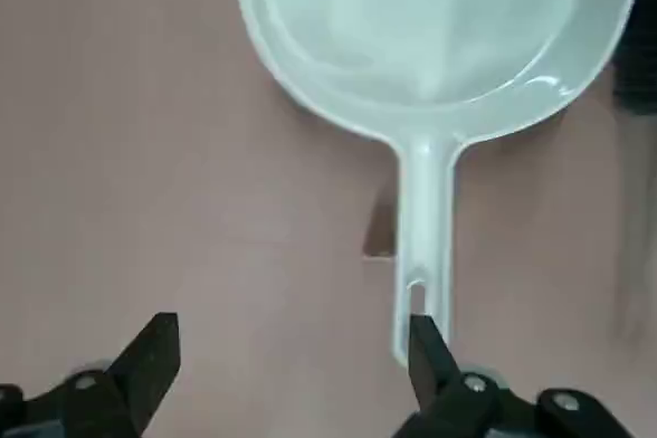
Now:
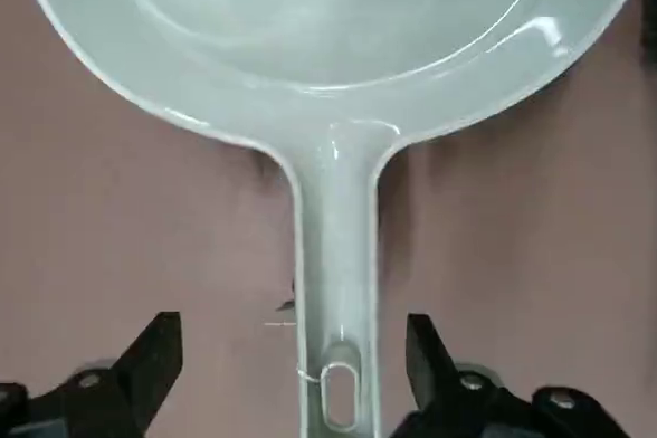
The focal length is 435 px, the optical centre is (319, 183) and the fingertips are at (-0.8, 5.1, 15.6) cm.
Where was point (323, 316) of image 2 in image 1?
[412, 250]
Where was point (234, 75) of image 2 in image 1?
[352, 97]
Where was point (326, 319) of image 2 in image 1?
[413, 252]
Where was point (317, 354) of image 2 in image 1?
[407, 273]
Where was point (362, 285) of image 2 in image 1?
[440, 233]
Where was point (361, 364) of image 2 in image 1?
[432, 284]
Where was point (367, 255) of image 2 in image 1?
[445, 212]
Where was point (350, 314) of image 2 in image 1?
[429, 250]
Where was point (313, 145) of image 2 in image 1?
[409, 144]
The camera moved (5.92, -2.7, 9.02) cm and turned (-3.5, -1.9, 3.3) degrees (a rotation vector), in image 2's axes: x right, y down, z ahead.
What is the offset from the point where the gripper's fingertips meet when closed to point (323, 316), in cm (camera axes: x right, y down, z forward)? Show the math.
Same point in image 1: (412, 250)
Lens distortion: small
With the camera's turn undone = (412, 250) rotated by (3.5, 1.9, -3.3) degrees = (429, 218)
Shift in x = 429 - 323 = 106 px
Pixels from centre = 429 - 319 = 110 px
Depth = (focal length · move right - pixels from centre · move ahead) / shift = (435 · 5.92 - 110 · 9.02) / 106 = (2575.2 - 992.2) / 106 = 1583 / 106 = 14.9 cm
Right of the camera = (x - centre x) · depth / focal length = (323 - 319) · 14.9 / 435 = 0.1 cm
Down from the camera = (y - centre y) · depth / focal length = (316 - 183) · 14.9 / 435 = 4.6 cm
Offset = (right, down, depth) - fingertips = (0.1, 4.6, 14.9) - (-0.8, 5.1, 15.6) = (0.9, -0.5, -0.7) cm
Between the fingers? yes
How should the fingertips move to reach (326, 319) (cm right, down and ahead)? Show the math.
Same point in image 1: (413, 252)
Lens distortion: small
With the camera's turn undone = (413, 252) rotated by (3.5, 1.9, -3.3) degrees = (431, 220)
Shift in x = 431 - 326 = 105 px
Pixels from centre = 431 - 319 = 112 px
Depth = (focal length · move right - pixels from centre · move ahead) / shift = (435 · 5.92 - 112 · 9.02) / 105 = (2575.2 - 1010.24) / 105 = 1564.96 / 105 = 14.9 cm
Right of the camera = (x - centre x) · depth / focal length = (326 - 319) · 14.9 / 435 = 0.2 cm
Down from the camera = (y - centre y) · depth / focal length = (319 - 183) · 14.9 / 435 = 4.7 cm
Offset = (right, down, depth) - fingertips = (0.2, 4.7, 14.9) - (-0.8, 5.1, 15.6) = (1.0, -0.4, -0.7) cm
Between the fingers? yes
